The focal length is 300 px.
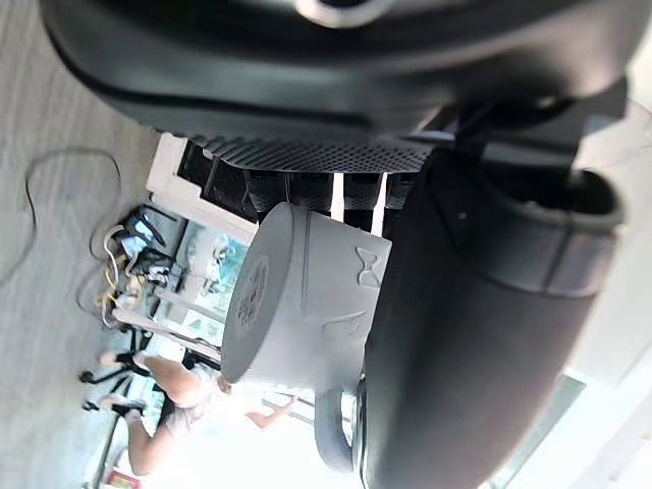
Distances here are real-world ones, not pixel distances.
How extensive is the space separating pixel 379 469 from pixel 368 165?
0.077 m

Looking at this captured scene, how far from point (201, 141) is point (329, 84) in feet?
0.124

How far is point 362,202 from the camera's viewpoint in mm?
138

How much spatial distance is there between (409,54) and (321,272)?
0.210 ft

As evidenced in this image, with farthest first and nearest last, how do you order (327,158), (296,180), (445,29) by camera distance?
1. (296,180)
2. (327,158)
3. (445,29)

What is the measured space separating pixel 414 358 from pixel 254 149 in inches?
2.63

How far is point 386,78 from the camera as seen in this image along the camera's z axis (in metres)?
0.042

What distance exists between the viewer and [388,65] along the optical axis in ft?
0.133

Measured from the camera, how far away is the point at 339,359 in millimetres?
93

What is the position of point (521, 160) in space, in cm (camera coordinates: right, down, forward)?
(2.7, -1.5, 4.5)

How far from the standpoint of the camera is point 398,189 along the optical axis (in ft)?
0.423

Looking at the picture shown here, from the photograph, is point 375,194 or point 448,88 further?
point 375,194

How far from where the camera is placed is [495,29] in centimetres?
3.6

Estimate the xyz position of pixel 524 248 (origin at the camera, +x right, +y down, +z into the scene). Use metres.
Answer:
(0.025, -0.002, 0.042)

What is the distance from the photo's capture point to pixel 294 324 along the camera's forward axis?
0.088 m

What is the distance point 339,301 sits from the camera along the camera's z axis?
93 millimetres

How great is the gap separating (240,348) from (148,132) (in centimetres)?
149.7

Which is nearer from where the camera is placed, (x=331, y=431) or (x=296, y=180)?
(x=331, y=431)

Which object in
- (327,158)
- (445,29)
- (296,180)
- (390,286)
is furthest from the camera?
(296,180)

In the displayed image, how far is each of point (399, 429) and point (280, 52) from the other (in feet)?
0.222

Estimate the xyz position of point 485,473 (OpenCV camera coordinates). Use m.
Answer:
(0.030, 0.044, 0.062)

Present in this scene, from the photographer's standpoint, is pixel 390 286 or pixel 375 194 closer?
pixel 390 286

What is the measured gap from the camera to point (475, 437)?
0.058 meters
